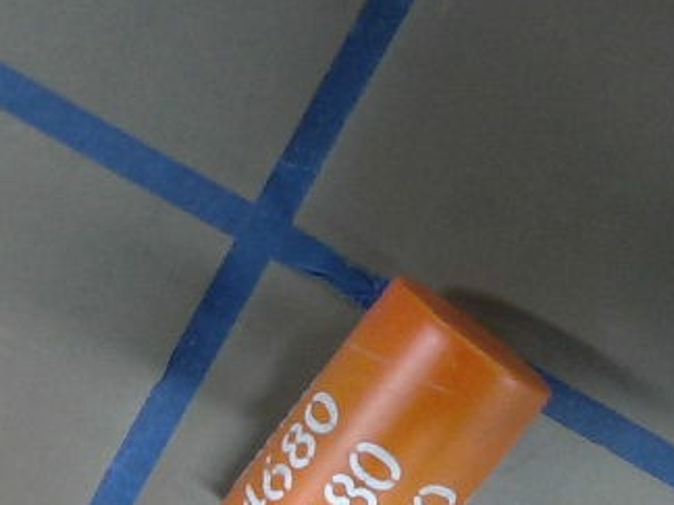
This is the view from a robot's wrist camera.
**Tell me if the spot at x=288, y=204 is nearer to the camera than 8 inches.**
No.

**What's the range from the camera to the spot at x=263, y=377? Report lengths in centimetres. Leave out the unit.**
25.4

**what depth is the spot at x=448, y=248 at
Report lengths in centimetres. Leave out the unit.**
24.7

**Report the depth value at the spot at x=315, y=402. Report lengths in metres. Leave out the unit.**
0.220

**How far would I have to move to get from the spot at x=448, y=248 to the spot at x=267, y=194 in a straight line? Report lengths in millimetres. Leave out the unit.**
48

